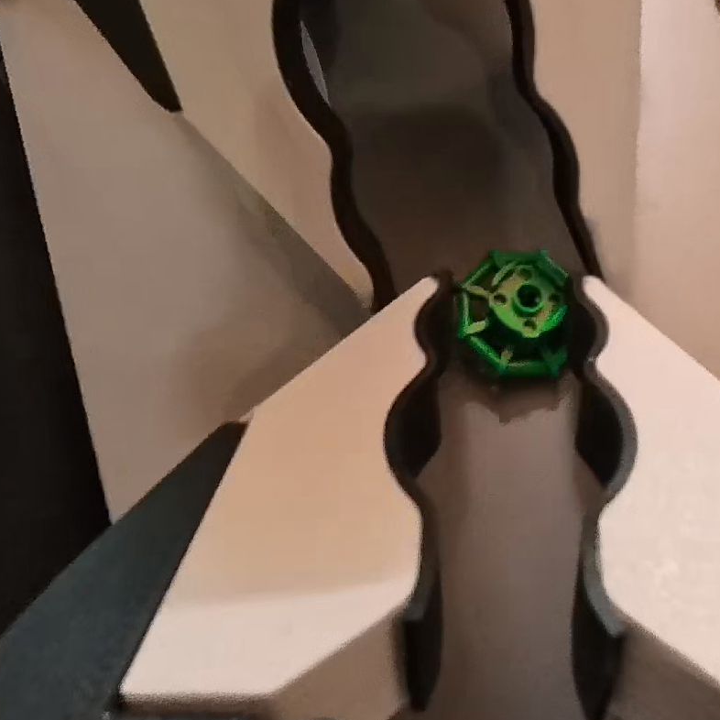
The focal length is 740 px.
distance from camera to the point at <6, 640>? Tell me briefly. I'd say 77 mm.
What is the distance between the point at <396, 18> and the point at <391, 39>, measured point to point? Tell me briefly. Looks like 6 mm.
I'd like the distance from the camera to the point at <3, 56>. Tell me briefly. The depth is 224 mm.
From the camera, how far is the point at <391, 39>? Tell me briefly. It's about 190 mm away.
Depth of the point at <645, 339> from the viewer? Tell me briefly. Maybe 104 mm.
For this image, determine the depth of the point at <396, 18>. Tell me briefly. 191 mm.
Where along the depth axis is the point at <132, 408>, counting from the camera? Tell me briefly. About 181 mm from the camera.
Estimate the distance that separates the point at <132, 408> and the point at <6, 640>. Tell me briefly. It comes to 106 mm.
